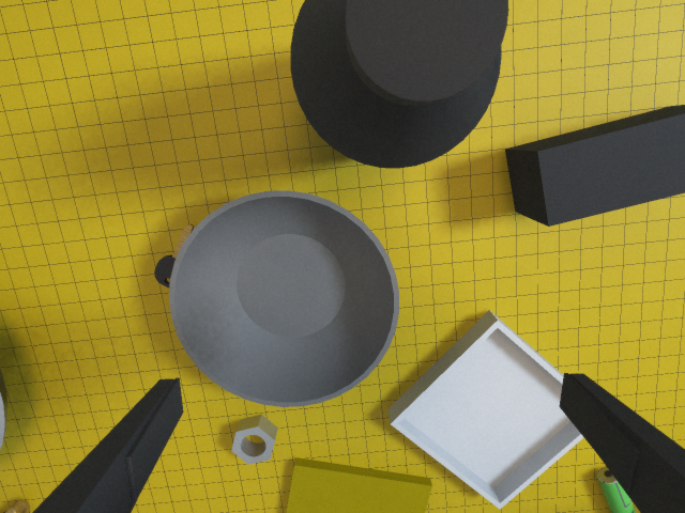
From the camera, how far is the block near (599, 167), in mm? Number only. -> 216
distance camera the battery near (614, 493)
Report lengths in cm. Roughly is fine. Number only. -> 30
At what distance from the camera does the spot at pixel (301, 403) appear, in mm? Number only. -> 260
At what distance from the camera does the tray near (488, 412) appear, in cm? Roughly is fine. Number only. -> 30
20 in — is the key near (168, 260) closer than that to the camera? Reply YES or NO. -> YES.
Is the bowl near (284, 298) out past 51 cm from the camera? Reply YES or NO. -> NO.
